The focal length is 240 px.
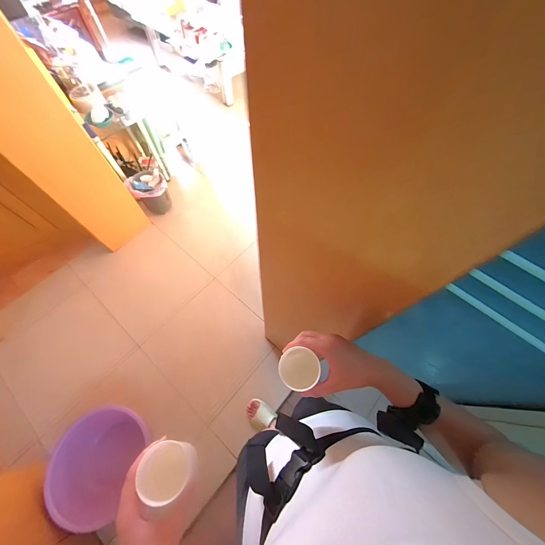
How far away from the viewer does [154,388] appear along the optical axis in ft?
4.159

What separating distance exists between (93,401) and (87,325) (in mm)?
434

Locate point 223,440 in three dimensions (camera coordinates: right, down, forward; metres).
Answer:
(-0.236, 0.812, 1.147)

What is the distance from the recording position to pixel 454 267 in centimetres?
26.4

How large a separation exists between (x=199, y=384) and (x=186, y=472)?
1.054 meters

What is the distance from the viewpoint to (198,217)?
184.0 cm

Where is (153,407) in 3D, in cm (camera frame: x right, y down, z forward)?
(-62.0, 70.2, 124.0)

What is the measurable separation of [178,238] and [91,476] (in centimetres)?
141.6

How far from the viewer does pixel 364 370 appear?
0.371 metres

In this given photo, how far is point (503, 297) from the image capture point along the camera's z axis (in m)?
0.543

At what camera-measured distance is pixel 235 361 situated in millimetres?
1313

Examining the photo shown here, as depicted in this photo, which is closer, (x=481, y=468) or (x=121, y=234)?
(x=481, y=468)

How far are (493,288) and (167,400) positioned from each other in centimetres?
141.2

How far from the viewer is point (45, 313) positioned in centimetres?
139.0

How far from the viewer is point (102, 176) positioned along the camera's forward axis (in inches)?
53.20

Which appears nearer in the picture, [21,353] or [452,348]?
[452,348]

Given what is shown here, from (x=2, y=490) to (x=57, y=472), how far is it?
0.279 m

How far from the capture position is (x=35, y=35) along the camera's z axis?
1.437m

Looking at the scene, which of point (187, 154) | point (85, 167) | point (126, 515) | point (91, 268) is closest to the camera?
point (126, 515)

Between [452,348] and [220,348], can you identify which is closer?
[452,348]

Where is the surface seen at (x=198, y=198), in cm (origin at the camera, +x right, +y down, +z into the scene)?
(-55.9, -55.9, 179.6)

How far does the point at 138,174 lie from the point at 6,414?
1486mm

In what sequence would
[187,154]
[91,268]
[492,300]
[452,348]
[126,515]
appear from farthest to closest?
[187,154], [91,268], [452,348], [492,300], [126,515]
